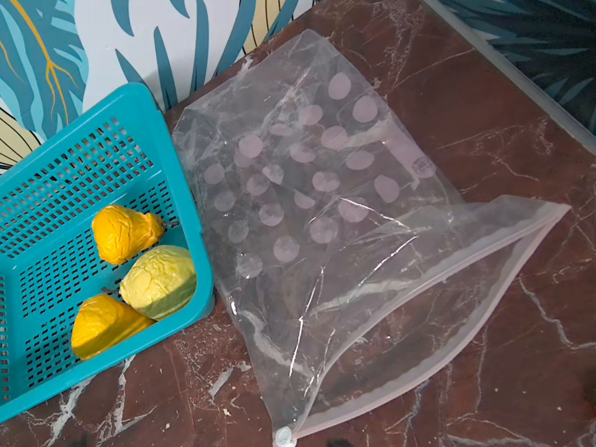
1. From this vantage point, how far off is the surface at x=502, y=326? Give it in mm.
325
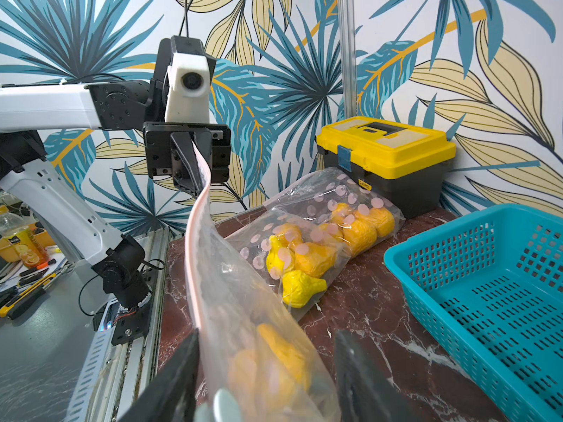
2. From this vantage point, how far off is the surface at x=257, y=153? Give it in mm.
820
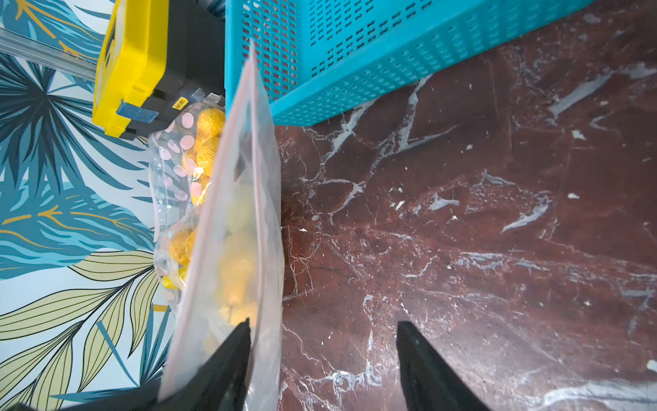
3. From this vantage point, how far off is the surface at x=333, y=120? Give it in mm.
308
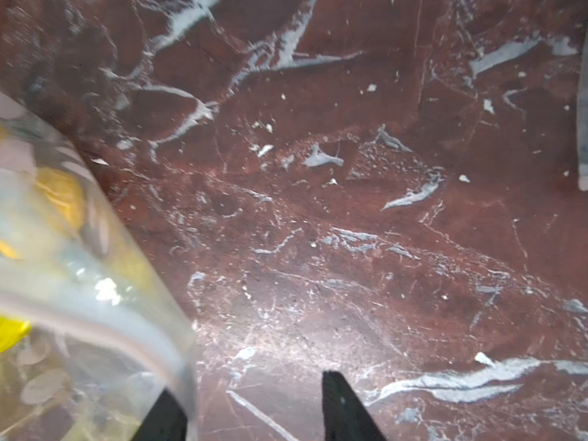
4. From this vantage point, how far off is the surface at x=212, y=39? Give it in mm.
226
